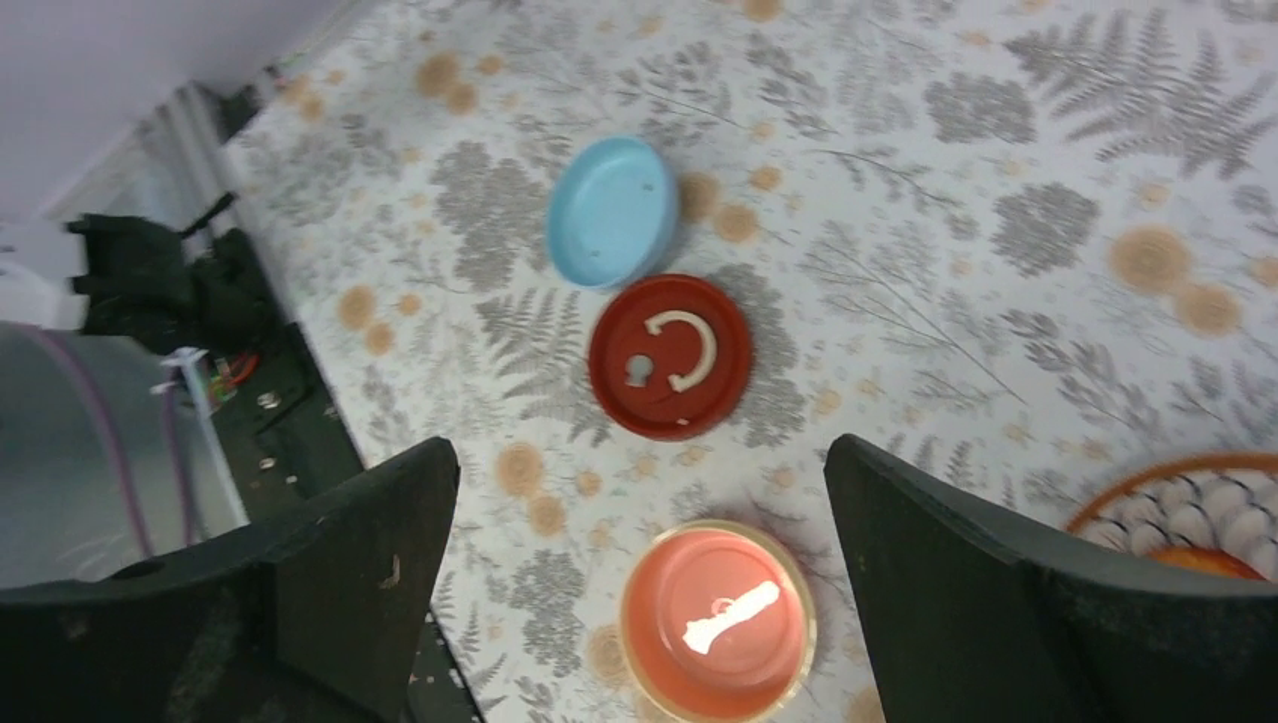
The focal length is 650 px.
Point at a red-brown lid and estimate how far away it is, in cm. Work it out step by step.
Location: (668, 362)
Opposite edges: (644, 435), (696, 278)
Apparent size = √((696 − 644)² + (435 − 278)²) = 165 px
Physical size ≈ 11.3 cm
Distance = focal length × physical size ÷ apparent size = 650 × 11.3 ÷ 165 = 44.5 cm
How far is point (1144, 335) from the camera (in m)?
0.374
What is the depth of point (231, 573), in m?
0.072
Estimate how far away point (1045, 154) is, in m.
0.410
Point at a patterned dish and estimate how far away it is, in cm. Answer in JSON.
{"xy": [1195, 503], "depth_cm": 33.8}
